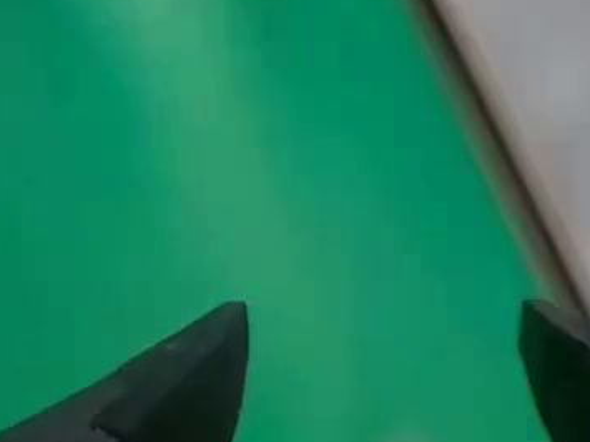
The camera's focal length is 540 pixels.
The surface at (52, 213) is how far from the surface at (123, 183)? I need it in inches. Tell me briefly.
approx 2.4 inches
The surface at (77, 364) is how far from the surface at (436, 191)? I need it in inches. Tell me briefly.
approx 12.8 inches
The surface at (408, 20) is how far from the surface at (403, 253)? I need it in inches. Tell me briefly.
approx 9.1 inches
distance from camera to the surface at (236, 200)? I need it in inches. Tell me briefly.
About 18.1 inches.
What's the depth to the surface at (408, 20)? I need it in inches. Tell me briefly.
Estimated at 20.3 inches.
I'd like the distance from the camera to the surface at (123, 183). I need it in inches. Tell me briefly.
It's about 18.0 inches away.
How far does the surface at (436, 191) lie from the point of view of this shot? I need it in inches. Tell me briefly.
About 18.6 inches.
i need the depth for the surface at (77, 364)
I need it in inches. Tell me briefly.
The camera is 16.5 inches from the surface at (77, 364).
